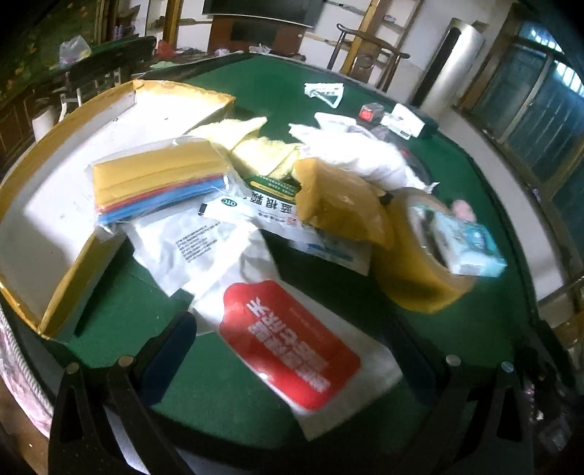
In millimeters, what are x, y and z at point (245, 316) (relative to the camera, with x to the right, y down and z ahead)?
(-21, 32, 99)

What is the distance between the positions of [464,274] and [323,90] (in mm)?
440

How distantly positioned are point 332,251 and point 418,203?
0.10 m

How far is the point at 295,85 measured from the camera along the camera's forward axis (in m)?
0.43

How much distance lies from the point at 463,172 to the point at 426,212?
58.1cm

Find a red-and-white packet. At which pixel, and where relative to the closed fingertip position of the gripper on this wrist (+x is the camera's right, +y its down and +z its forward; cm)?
(292, 347), offset (0.1, 1.0, -3.7)

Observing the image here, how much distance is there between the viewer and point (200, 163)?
11.9cm

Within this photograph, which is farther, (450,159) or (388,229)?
(450,159)

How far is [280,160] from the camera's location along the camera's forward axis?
6.90 inches

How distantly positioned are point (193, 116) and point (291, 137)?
0.13 metres

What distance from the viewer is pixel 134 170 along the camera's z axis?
0.09m

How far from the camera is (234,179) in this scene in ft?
0.45

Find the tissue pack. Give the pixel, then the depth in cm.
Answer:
[471,241], 15.8 cm

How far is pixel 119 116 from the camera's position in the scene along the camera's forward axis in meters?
0.21

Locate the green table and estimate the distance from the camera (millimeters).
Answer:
[277, 88], 387 millimeters

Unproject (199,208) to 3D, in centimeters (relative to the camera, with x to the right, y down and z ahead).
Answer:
(-5.8, -2.5, 13.3)

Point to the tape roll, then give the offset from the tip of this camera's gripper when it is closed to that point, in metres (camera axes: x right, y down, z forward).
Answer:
[420, 263], offset (0.097, -0.022, 0.018)

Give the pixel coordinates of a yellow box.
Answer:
(22,190)

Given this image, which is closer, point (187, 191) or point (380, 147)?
point (187, 191)

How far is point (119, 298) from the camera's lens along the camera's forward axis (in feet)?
0.38

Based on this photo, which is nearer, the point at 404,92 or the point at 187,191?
the point at 187,191

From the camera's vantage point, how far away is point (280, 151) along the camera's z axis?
6.89 inches
